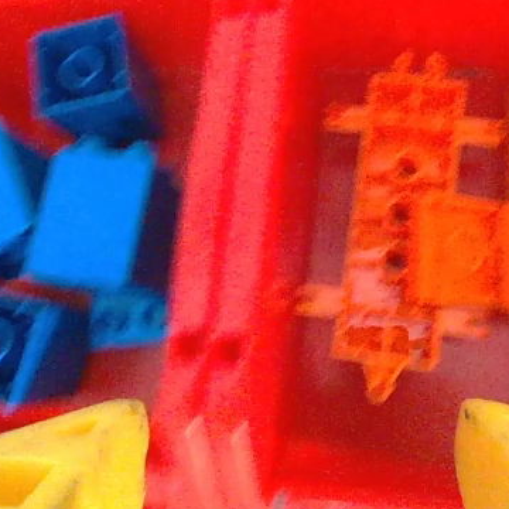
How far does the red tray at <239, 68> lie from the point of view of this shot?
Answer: ~142 millimetres.
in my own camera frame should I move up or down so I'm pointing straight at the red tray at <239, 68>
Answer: Up.
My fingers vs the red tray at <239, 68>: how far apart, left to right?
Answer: Left: 16 millimetres.
